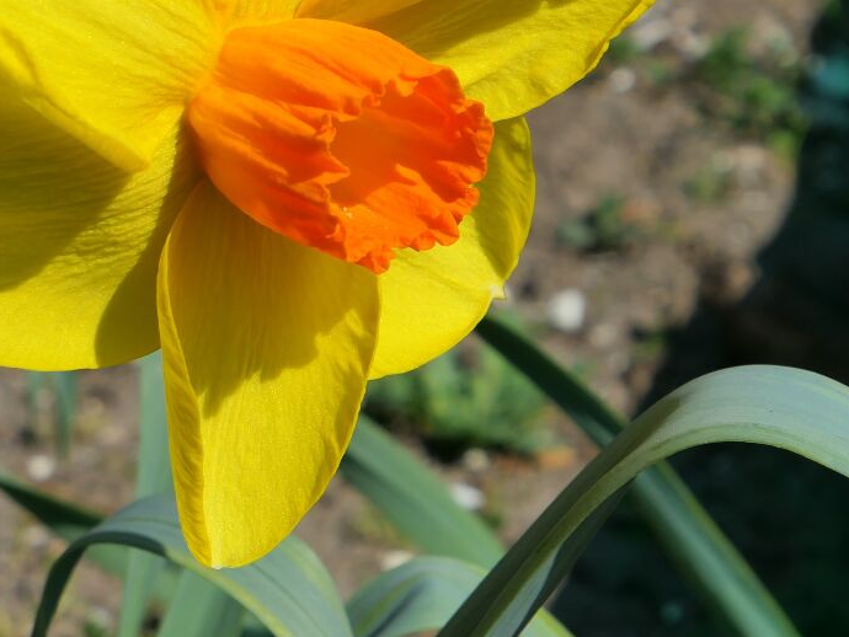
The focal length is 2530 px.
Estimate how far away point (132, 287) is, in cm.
25.3
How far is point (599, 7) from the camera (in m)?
0.26
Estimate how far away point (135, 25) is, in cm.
24.4
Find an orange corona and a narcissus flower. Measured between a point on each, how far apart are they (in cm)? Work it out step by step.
Orange corona: pixel (341, 138), depth ≈ 24.7 cm
Narcissus flower: pixel (239, 89), depth ≈ 25.0 cm
Gap in the image plane ≈ 1.1 cm
Depth gap = 25.0 - 24.7 = 0.3 cm
Total distance = √(gap in the image plane² + depth gap²) = √(1.1² + 0.3²) = 1.1 cm
